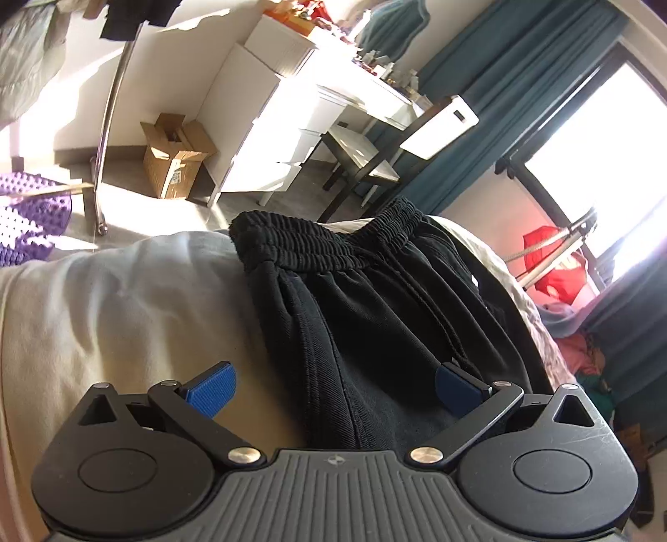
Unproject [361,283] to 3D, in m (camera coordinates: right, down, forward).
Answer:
(0.022, -0.007, 0.282)

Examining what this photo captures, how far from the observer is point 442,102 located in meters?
1.010

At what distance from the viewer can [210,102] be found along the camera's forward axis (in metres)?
1.013

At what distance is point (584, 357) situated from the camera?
1205 mm

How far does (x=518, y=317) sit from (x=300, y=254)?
41.9cm

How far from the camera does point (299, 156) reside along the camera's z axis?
1.179 m

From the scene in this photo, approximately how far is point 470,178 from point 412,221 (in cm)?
144.8

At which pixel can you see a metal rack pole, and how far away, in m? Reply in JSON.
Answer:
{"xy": [113, 104], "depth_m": 0.616}

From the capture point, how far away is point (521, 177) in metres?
1.540

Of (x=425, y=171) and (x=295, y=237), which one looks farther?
(x=425, y=171)

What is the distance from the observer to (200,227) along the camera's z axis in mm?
1071

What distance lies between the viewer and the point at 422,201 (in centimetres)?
178.3

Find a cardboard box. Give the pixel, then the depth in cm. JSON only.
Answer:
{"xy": [175, 154], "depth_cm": 92.2}

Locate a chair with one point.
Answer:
(388,154)

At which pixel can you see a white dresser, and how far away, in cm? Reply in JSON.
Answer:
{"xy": [292, 104], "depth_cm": 90.7}

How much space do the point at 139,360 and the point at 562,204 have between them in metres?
2.082

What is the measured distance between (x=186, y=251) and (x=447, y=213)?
181.2 centimetres

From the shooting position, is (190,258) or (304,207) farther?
(304,207)

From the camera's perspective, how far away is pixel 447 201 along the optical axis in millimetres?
1718

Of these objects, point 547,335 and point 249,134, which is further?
point 249,134

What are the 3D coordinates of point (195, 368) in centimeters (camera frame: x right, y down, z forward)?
(-9.3, 5.1, 18.4)
